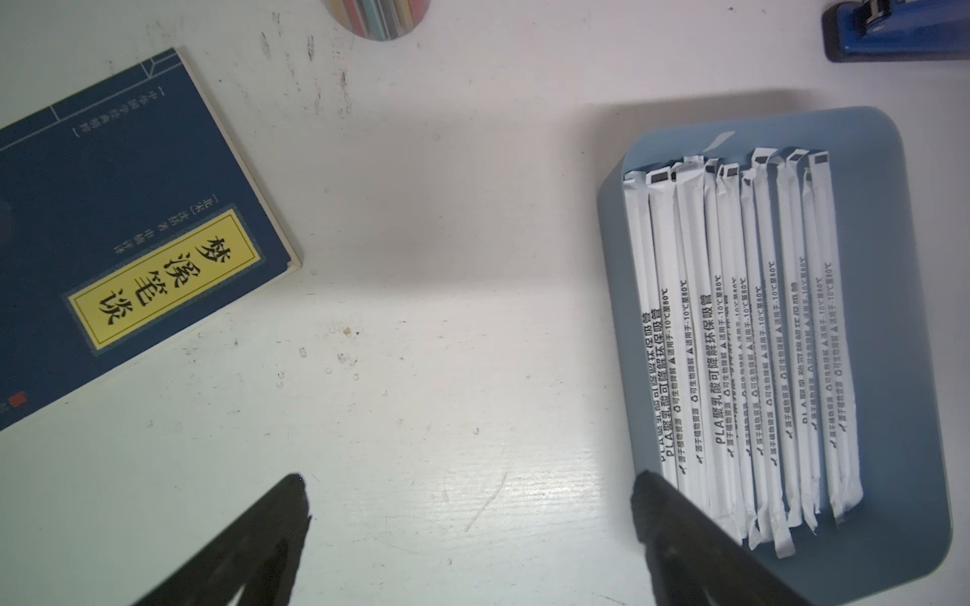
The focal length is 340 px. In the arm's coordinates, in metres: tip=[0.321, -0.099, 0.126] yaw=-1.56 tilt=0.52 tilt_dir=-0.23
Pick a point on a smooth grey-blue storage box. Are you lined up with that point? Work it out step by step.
Smooth grey-blue storage box: at (850, 571)
Spot straight below the gripper: (455, 392)
Offset right in the image ≈ 0.244 m
Offset up in the image ≈ -0.106 m
Image right, in the arm's axes = (cos(yaw), sin(yaw)) = (cos(-1.56), sin(-1.56)) = (0.011, -1.000)
Image up, in the arm's axes = (-sin(yaw), cos(yaw)) = (1.000, 0.011)
Move = offset right × image right + offset up × image up = 0.244 × (0.011, -1.000) + (-0.106) × (1.000, 0.011) = (-0.103, -0.245) m
Target = tip + move = (0.321, -0.099) + (-0.103, -0.245) = (0.218, -0.344) m
Length of the move = √((-0.103)² + (-0.245)²) = 0.266 m
Lined up (within 0.02 m)? 0.266 ≥ 0.02, so no
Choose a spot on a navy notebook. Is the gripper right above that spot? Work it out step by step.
Navy notebook: at (139, 230)
Spot straight below the gripper: (455, 392)
Offset right in the image ≈ -0.168 m
Offset up in the image ≈ 0.088 m
Image right, in the arm's axes = (cos(yaw), sin(yaw)) = (cos(-1.56), sin(-1.56)) = (0.011, -1.000)
Image up, in the arm's axes = (-sin(yaw), cos(yaw)) = (1.000, 0.011)
Move = offset right × image right + offset up × image up = -0.168 × (0.011, -1.000) + 0.088 × (1.000, 0.011) = (0.086, 0.169) m
Target = tip + move = (0.321, -0.099) + (0.086, 0.169) = (0.407, 0.070) m
Length of the move = √(0.086² + 0.169²) = 0.190 m
Lined up (within 0.02 m)? 0.190 ≥ 0.02, so no
